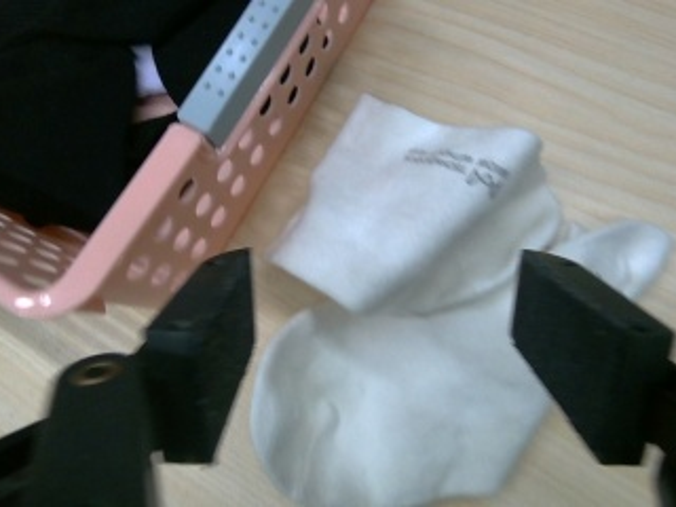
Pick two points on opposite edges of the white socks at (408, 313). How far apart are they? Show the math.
Real size ≈ 12.5 cm
Opposite edges: (288, 224), (544, 414)
Size in pixels = sqrt((544 - 288)^2 + (414 - 224)^2) = 319 px
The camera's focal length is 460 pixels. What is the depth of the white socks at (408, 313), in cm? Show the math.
Distance = focal length * real size / size in pixels = 460 * 12.5 / 319 = 18.0 cm
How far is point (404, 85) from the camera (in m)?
0.212
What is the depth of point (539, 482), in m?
0.167
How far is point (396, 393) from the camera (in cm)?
18.0
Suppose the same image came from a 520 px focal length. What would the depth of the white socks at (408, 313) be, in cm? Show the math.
Distance = focal length * real size / size in pixels = 520 * 12.5 / 319 = 20.4 cm
